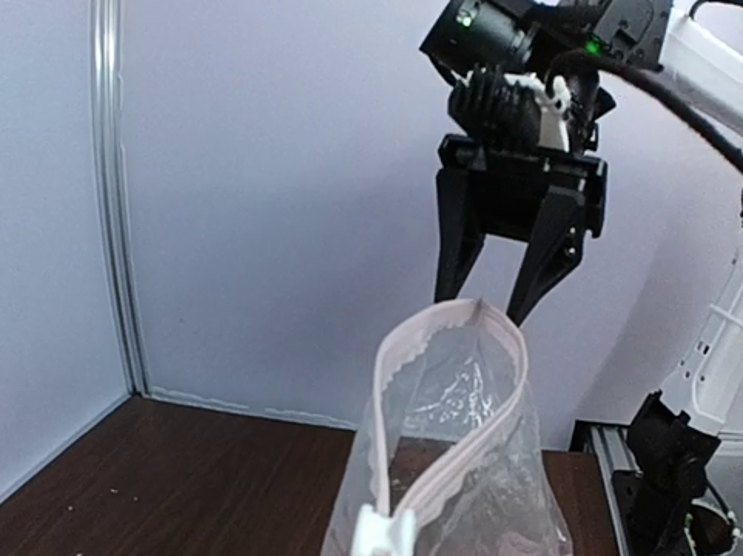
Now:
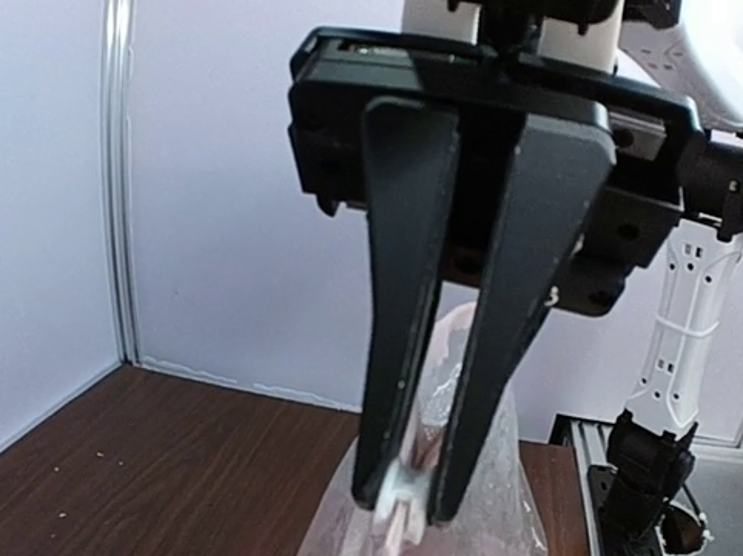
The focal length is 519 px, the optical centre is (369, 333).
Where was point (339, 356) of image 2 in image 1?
[352, 376]
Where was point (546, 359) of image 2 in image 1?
[562, 365]
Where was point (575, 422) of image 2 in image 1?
[595, 427]
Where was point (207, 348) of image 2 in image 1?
[217, 375]
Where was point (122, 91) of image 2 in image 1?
[115, 120]
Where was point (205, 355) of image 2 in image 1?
[215, 382]
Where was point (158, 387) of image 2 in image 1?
[169, 417]
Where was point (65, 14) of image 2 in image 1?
[52, 45]
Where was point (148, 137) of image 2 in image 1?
[144, 165]
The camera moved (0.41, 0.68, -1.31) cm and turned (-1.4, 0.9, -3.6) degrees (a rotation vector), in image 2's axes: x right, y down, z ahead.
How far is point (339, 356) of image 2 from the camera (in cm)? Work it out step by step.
Match in image 1: (352, 376)
Lens distortion: small
Without the rotation = (352, 376) rotated by (1.4, -0.9, 3.6) degrees = (342, 362)
Shift in y = 362 - 356 = 6 px, too small to triangulate
Depth by eye: about 75.2 cm
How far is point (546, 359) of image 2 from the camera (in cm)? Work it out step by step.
Match in image 1: (562, 365)
Lens distortion: too large to triangulate
Depth by eye: about 69.2 cm
